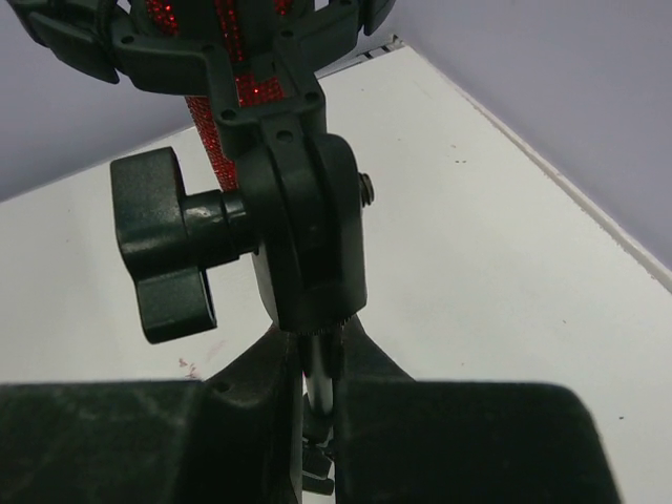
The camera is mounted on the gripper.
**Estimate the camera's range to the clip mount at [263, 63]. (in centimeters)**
Estimated at 13.6 centimeters.

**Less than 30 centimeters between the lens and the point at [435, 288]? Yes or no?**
No

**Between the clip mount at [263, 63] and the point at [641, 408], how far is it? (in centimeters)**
Around 37.7 centimeters.

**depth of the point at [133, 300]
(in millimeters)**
Maybe 413 millimeters.

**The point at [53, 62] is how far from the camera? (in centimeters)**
I'd estimate 45.3 centimeters.

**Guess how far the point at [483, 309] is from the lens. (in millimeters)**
Somewhere near 379 millimeters.

